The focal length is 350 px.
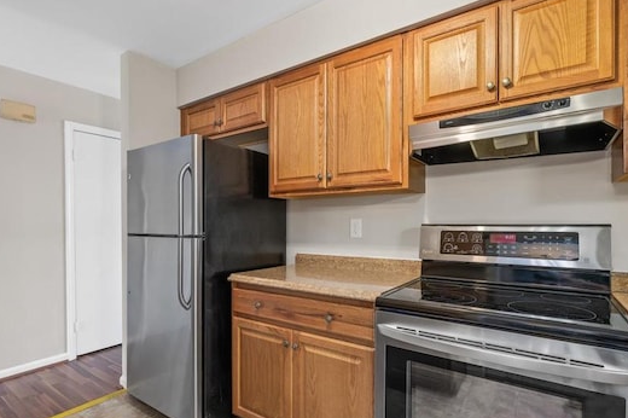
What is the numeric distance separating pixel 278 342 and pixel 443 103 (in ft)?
4.67

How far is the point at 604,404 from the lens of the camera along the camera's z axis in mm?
994

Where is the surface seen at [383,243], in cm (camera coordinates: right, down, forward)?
(42, 21, 209)

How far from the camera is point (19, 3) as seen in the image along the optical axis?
6.68 ft

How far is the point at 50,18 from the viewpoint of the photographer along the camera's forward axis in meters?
2.19

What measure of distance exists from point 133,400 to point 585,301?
2666 millimetres

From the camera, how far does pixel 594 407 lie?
39.6 inches

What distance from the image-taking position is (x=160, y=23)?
227cm

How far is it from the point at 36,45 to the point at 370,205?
2.55 metres

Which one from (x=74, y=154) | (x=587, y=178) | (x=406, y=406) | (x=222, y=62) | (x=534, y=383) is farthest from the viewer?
(x=74, y=154)

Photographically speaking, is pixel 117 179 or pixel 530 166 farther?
pixel 117 179

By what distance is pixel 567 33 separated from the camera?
1.41 metres

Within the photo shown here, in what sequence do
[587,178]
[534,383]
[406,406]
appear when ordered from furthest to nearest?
[587,178], [406,406], [534,383]

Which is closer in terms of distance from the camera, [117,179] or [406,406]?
[406,406]

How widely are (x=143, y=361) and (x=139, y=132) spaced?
5.28 feet

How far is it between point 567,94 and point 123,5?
2326 millimetres

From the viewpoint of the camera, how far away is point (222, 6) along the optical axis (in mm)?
2109

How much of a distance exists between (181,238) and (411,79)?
1478mm

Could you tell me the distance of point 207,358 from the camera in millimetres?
1908

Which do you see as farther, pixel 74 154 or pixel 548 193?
pixel 74 154

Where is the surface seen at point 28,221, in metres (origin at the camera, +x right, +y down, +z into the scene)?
(-2.34, 0.11, 2.86)

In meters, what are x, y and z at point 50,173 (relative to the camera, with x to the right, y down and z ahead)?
(-2.25, -0.30, 2.99)

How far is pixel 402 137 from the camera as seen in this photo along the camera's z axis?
5.75ft
